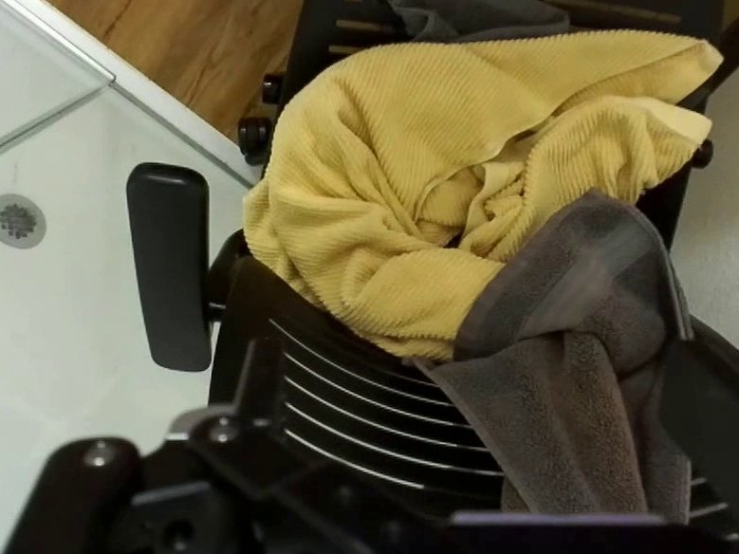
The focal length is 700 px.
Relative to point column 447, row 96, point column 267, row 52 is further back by 0.506 meters.
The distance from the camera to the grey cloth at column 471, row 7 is 0.696 meters.
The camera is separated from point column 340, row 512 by 0.088 meters.
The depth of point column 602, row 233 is 0.687 meters.
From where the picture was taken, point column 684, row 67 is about 0.717 meters away.
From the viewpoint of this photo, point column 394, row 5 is 0.697 meters away.
